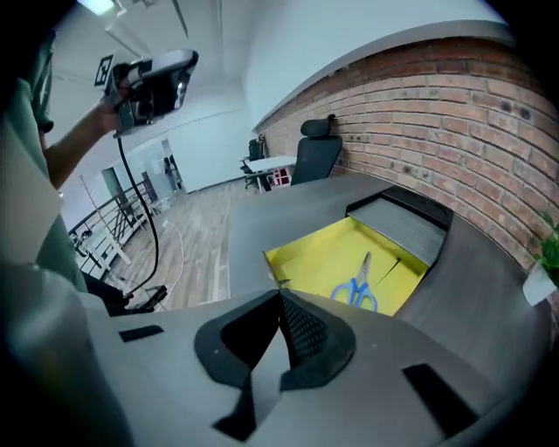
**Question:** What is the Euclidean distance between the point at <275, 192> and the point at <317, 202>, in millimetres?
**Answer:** 220 mm.

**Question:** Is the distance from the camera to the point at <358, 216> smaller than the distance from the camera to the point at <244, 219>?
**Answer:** Yes.

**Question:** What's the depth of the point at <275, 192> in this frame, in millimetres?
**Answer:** 602 mm.

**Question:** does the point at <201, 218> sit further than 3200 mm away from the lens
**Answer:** No.

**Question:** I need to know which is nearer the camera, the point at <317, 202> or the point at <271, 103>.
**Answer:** The point at <317, 202>.

